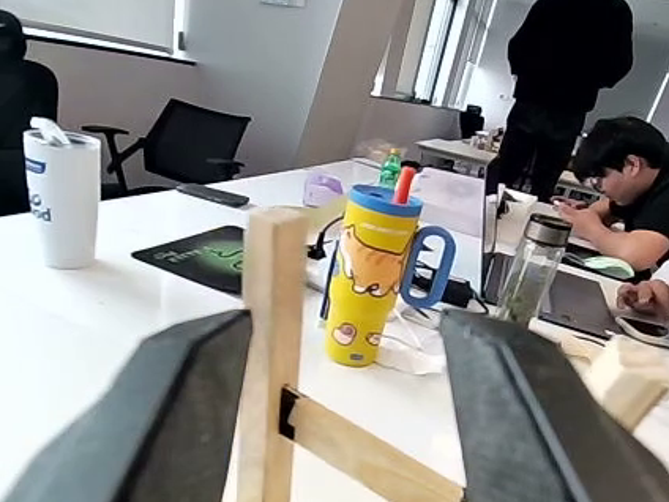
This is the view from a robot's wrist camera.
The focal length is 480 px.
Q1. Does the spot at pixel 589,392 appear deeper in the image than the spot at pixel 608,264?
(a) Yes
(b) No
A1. (b) No

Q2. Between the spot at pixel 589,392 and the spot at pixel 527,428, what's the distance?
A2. 11 mm

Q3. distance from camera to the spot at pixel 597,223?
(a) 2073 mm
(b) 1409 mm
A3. (b) 1409 mm

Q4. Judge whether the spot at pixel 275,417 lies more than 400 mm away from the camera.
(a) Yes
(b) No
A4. (b) No

